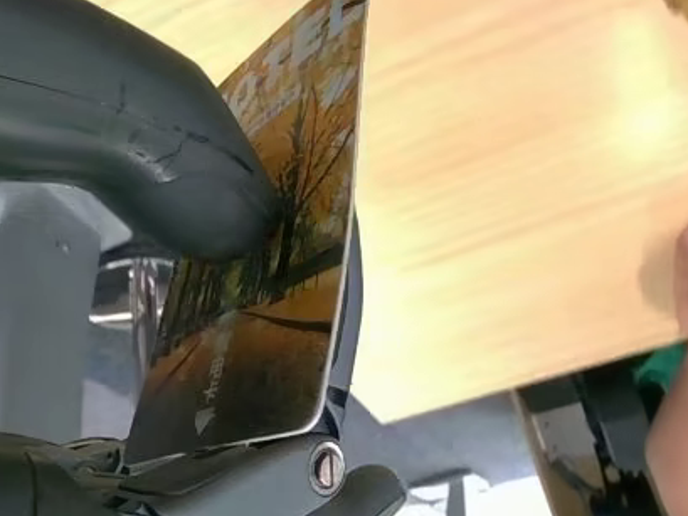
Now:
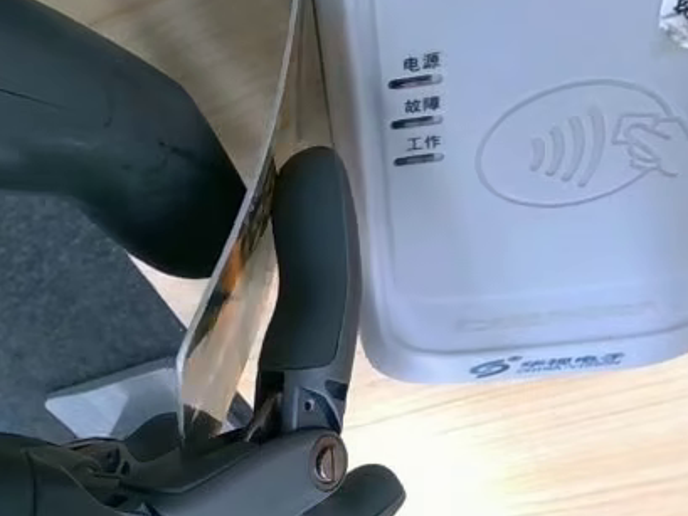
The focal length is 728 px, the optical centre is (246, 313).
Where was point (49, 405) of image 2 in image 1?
out of view
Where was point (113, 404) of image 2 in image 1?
out of view
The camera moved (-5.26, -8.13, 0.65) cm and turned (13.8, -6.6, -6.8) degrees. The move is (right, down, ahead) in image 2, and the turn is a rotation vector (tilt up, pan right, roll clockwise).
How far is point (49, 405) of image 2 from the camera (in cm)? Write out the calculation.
In image 1: out of view, so can't triangulate
Estimated depth ≈ 154.4 cm
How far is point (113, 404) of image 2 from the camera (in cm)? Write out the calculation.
In image 1: out of view, so can't triangulate
Estimated depth ≈ 150.1 cm
